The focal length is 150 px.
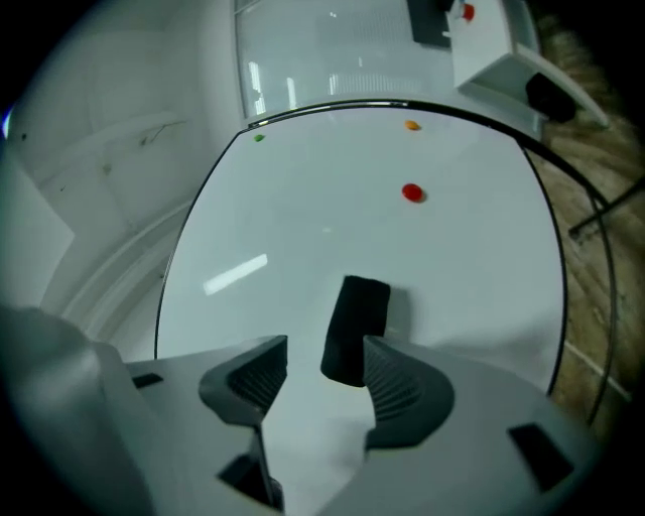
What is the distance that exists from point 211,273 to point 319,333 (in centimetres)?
23.4

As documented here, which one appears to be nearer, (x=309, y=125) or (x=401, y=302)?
(x=401, y=302)

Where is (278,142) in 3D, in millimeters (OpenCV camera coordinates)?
(-114, -292, 319)

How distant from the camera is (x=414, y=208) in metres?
0.189

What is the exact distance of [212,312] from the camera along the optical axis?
0.748 ft

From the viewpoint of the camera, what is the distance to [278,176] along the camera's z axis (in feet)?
0.905

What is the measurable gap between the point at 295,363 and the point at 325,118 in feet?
1.679

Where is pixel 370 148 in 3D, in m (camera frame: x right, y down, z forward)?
(0.086, -0.203, 0.239)

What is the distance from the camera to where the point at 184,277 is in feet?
0.906

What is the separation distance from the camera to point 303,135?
11.85 inches

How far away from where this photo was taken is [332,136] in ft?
0.901

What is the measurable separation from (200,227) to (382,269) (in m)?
0.406

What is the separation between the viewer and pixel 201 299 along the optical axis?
244mm

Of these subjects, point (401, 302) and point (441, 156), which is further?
point (441, 156)

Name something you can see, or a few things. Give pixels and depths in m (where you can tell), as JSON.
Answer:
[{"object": "eraser", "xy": [355, 328]}, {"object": "whiteboard", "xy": [302, 202], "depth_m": 0.240}]

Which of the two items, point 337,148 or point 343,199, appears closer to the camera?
point 343,199

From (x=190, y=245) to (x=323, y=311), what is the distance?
357 millimetres

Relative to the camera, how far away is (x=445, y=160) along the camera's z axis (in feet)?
0.638
